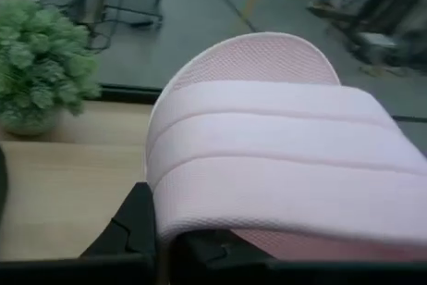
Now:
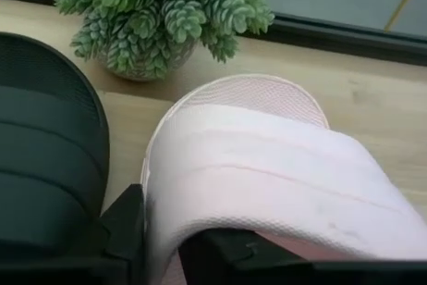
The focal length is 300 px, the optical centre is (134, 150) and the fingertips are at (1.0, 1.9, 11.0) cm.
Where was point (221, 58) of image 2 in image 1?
[74, 115]
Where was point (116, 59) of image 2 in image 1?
[7, 120]
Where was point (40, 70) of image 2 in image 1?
out of view
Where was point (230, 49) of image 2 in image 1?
[80, 109]
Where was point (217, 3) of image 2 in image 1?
[59, 87]
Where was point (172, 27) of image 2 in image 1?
[35, 100]
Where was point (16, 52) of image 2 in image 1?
out of view
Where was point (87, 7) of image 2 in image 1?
out of view
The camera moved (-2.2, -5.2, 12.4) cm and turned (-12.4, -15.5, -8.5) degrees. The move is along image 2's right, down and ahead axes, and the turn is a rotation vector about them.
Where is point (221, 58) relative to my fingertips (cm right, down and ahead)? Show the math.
In image 1: (74, 115)
Lens distortion: small
Corrected for the turn = (74, 115) rotated by (12.4, 15.5, 8.5) degrees = (166, 44)
Shift in x = 166 - 221 = -55 px
Pixels from centre = 166 - 134 = 32 px
Depth = (focal length * move right - pixels from centre * move ahead) / shift = (300 * (-2.2) - 32 * 12.4) / (-55) = (-660 - 396.8) / (-55) = -1056.8 / (-55) = 19.2 cm
Right of the camera = (x - centre x) * depth / focal length = (221 - 134) * 19.2 / 300 = 5.6 cm
Down from the camera = (y - centre y) * depth / focal length = (58 - 150) * 19.2 / 300 = -5.9 cm
From the fingertips = (right, down, depth) - fingertips = (5.6, -5.9, 19.2) - (1.0, 1.9, 11.0) = (4.6, -7.8, 8.2) cm
Would the fingertips close on that exact spot? no
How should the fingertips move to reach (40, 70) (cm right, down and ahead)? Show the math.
In image 1: out of view, so can't triangulate
Depth ≈ 15.2 cm
Right of the camera = (x - centre x) * depth / focal length = (40 - 134) * 15.2 / 300 = -4.8 cm
Down from the camera = (y - centre y) * depth / focal length = (70 - 150) * 15.2 / 300 = -4.1 cm
From the fingertips = (right, down, depth) - fingertips = (-4.8, -4.1, 15.2) - (1.0, 1.9, 11.0) = (-5.8, -6.0, 4.2) cm
Would the fingertips close on that exact spot? no
